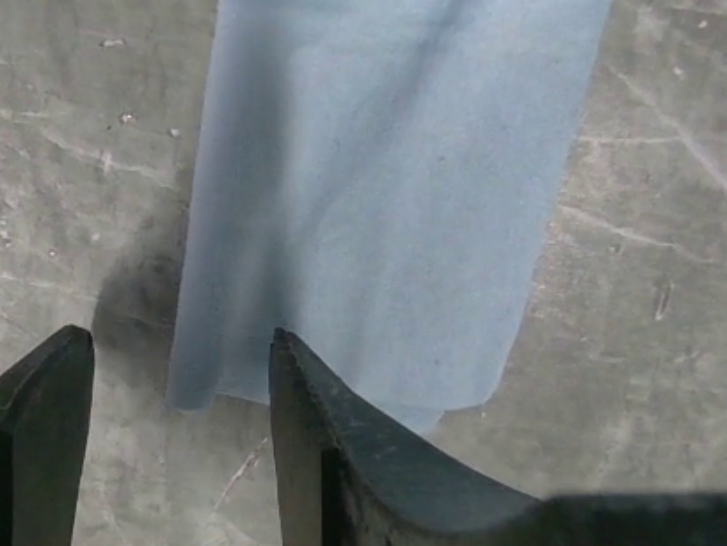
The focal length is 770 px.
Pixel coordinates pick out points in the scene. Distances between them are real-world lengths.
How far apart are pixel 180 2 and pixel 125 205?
3.9 cm

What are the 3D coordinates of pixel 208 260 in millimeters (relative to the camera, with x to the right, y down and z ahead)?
(-30, -2, 147)

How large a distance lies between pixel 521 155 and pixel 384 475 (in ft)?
0.270

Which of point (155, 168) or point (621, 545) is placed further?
point (155, 168)

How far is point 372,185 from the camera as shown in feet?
0.479

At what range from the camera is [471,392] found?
0.163 m

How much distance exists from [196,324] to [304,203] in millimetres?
33

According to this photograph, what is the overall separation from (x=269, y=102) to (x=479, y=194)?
0.140ft

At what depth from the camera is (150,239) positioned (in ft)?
0.474

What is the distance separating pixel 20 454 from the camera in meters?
0.086

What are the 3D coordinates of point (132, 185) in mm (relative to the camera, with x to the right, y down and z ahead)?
(-44, -17, 141)

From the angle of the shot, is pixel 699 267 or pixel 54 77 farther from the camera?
pixel 699 267

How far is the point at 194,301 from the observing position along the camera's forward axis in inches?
5.91

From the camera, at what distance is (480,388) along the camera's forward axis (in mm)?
163

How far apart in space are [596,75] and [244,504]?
11.0cm

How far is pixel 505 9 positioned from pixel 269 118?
4.5 cm

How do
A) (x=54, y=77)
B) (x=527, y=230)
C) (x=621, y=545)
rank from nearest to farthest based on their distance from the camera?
1. (x=621, y=545)
2. (x=54, y=77)
3. (x=527, y=230)

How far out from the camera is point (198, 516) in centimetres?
16.7

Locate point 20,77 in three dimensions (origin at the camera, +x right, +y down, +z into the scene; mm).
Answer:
(-63, -36, 131)

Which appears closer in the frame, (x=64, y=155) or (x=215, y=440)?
(x=64, y=155)

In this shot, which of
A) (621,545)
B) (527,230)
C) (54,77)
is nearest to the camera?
(621,545)

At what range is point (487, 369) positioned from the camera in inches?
6.37

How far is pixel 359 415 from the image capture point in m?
0.101
